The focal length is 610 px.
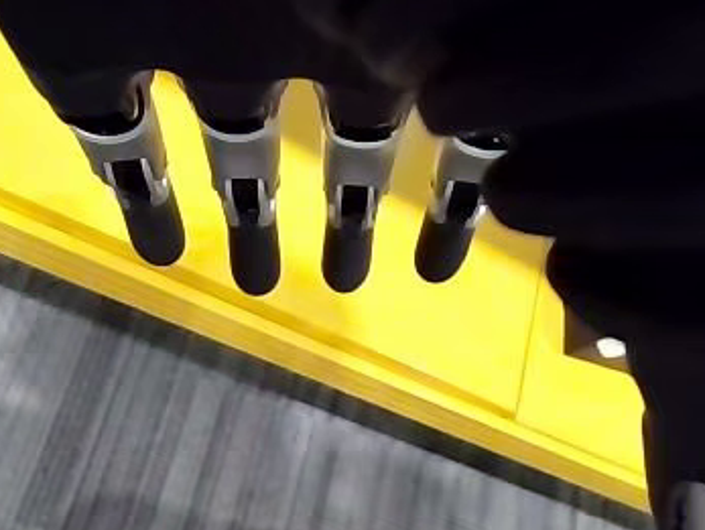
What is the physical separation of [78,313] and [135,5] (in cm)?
55.3

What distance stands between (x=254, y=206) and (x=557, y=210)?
0.377 ft

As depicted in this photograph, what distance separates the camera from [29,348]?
1.800ft

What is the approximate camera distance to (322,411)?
24.39 inches

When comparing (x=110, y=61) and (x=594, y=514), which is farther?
(x=594, y=514)

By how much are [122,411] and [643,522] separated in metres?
0.62

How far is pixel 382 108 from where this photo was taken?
0.12 meters

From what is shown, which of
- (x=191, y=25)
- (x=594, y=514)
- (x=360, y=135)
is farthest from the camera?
(x=594, y=514)

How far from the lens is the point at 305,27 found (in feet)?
0.25

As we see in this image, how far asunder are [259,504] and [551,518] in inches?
13.59

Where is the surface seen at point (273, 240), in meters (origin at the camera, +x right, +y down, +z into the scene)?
(-0.024, -0.006, 0.186)

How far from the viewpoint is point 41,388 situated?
1.764 ft

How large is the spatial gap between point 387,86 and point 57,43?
0.04 meters

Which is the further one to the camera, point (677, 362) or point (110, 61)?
point (110, 61)

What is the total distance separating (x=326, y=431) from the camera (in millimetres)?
612

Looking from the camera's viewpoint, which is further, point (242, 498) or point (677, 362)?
point (242, 498)

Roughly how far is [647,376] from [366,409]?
0.59 m

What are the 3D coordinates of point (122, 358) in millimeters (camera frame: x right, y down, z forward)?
(-214, 88, 573)

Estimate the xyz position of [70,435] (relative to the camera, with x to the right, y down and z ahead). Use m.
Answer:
(-0.248, 0.150, 0.529)

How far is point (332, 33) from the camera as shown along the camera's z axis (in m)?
0.07

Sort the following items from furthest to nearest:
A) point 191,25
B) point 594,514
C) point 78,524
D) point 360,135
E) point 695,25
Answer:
point 594,514 → point 78,524 → point 360,135 → point 191,25 → point 695,25

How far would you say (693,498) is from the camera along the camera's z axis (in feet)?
0.24

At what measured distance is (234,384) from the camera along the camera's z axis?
0.60 metres
